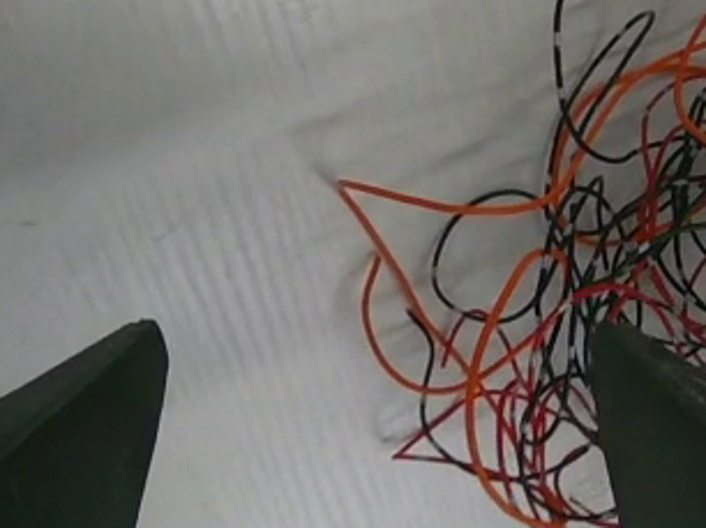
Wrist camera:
- distance from camera to the spot at (679, 515) (cm): 10.6
- the spot at (351, 224) range from camera (cm): 23.8
- the spot at (684, 420) range from camera (cm): 10.4
- the spot at (672, 483) z-depth (cm): 10.8
- d(the spot at (351, 224), the spot at (612, 79)) (cm): 8.4
- depth of the spot at (414, 210) (cm): 24.3
- the spot at (508, 280) range from camera (cm): 25.4
